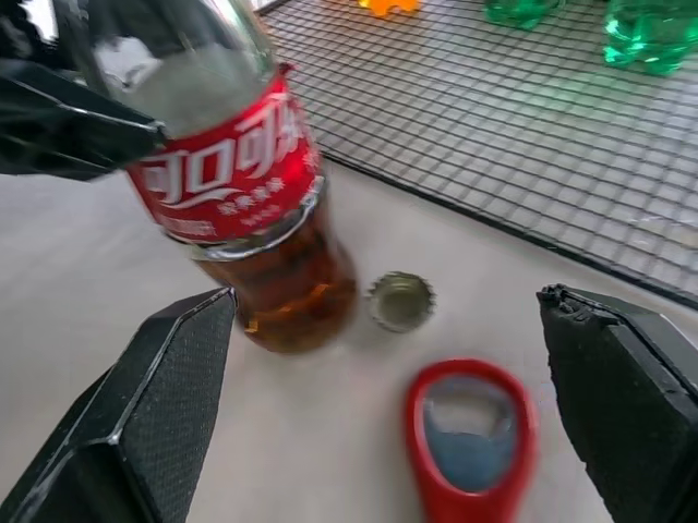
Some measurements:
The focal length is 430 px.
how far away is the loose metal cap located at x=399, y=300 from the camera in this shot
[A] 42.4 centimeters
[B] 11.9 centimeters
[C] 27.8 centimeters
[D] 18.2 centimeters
D

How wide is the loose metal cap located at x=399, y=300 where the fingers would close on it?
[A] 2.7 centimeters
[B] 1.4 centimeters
A

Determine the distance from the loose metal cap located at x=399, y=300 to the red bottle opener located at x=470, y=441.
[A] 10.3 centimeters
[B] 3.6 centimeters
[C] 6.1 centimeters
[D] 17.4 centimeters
C

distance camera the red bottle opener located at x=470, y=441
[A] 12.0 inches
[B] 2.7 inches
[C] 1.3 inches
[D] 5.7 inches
D

